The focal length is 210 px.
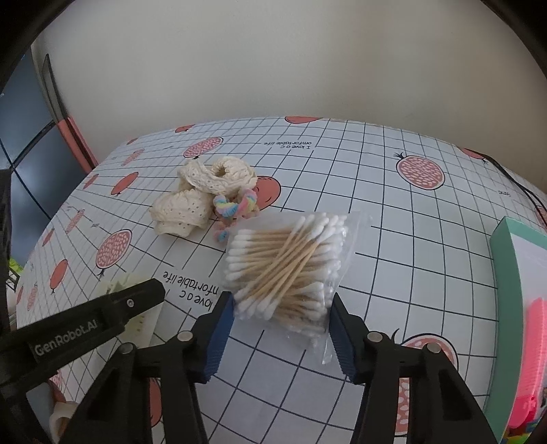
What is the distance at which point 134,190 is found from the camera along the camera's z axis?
0.28 m

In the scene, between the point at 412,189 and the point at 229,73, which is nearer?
the point at 412,189

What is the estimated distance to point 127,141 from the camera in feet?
1.82

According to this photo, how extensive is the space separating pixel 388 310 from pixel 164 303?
6.51 inches

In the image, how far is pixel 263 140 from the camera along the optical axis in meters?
0.28

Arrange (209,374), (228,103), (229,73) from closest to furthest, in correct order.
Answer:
1. (209,374)
2. (229,73)
3. (228,103)

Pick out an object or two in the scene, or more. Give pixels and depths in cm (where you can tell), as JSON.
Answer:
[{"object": "cotton swab bag", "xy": [287, 263], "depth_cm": 10.8}, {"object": "teal box", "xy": [505, 273]}]

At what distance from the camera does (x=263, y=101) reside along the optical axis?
0.39m

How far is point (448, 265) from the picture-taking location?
4.82 inches

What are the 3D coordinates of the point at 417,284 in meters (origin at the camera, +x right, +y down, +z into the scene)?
(0.098, 0.030, 0.122)

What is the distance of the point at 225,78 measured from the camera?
1.202 feet

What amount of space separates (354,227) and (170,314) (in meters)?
0.14

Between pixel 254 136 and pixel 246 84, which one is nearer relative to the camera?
pixel 254 136

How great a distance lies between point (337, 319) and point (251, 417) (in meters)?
0.08

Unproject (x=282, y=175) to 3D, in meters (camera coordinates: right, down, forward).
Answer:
(0.006, -0.071, 0.219)

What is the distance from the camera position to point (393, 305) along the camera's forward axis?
0.386 ft

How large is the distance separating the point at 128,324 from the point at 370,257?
205 mm

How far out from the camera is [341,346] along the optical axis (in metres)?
0.08
